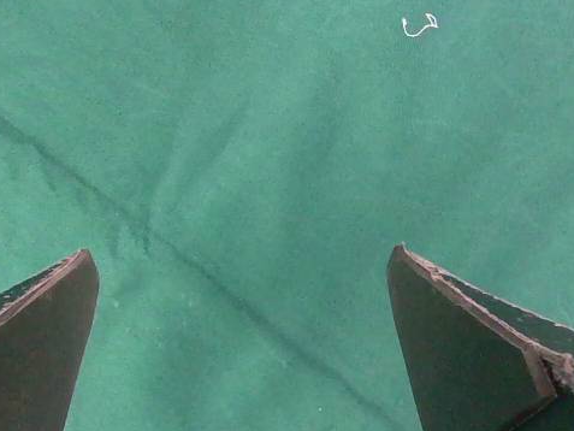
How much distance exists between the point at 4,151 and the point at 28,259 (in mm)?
46

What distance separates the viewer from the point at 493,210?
0.870 ft

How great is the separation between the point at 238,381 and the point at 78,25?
0.560ft

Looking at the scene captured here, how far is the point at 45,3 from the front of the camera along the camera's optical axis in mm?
209

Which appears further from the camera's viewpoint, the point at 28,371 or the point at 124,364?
the point at 124,364

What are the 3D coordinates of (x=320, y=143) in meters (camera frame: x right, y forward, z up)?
(0.015, 0.242, 0.033)

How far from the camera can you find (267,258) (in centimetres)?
23.7

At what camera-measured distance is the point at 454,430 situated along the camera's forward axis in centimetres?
10.7

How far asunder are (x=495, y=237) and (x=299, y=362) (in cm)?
11.5

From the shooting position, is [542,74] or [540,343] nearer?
[540,343]

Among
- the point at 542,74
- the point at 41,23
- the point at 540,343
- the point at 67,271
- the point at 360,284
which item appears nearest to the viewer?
the point at 540,343

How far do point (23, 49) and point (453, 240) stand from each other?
0.214 metres

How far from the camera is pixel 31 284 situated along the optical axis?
11.1 centimetres

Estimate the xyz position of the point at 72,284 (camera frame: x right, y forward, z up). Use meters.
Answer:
(-0.053, 0.125, -0.017)

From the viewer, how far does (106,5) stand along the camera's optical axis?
0.216 m

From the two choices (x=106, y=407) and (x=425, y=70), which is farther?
(x=425, y=70)

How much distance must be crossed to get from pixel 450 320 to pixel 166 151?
0.501ft

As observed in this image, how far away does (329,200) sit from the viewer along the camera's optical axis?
0.799 ft

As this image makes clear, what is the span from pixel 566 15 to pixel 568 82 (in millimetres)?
34

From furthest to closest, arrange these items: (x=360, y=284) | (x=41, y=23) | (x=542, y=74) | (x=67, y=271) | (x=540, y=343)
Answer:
(x=542, y=74) > (x=360, y=284) > (x=41, y=23) > (x=67, y=271) > (x=540, y=343)

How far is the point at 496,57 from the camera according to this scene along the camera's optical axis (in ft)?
0.863

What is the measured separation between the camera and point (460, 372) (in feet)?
0.341

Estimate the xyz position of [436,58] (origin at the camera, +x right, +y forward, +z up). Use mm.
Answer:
(71, 255, 76)
